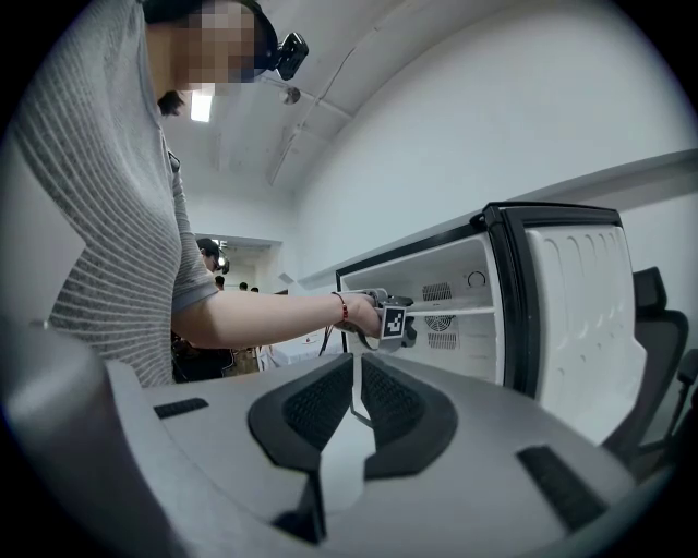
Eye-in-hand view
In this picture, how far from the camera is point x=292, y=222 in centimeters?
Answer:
approx. 253 cm
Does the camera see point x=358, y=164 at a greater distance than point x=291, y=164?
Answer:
no
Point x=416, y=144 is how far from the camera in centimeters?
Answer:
approx. 90 cm
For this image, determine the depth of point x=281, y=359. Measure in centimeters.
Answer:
approx. 121 cm
